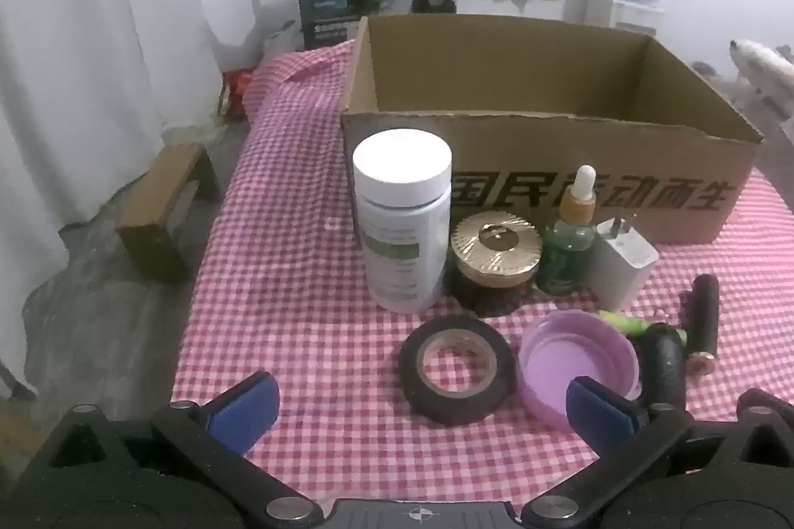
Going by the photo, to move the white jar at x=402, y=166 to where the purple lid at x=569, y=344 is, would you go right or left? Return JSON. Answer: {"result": "right"}
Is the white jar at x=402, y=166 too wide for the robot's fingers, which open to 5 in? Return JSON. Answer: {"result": false}
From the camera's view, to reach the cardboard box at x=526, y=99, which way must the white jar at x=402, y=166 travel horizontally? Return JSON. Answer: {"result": "right"}
